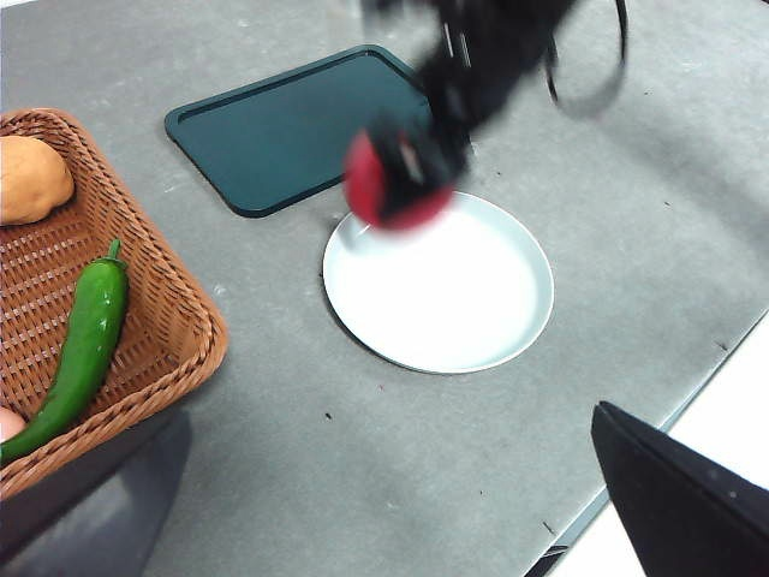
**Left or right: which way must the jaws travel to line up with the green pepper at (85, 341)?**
Left.

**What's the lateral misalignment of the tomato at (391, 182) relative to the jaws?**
Close to 0.1 inches left.

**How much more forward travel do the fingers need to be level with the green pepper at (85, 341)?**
Around 8.3 inches to go.

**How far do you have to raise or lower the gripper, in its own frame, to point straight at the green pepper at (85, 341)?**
It's 3.3 inches down.

